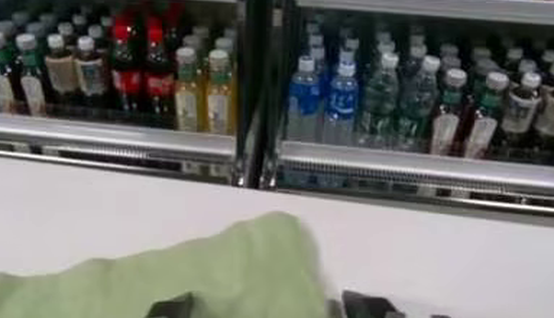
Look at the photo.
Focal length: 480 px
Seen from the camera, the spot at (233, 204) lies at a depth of 29 centimetres.
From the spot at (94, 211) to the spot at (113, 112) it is 85 centimetres.
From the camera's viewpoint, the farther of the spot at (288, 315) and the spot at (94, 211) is the spot at (94, 211).
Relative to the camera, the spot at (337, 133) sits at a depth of 104 centimetres.
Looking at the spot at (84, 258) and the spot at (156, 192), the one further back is the spot at (156, 192).
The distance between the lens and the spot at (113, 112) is 108 centimetres.
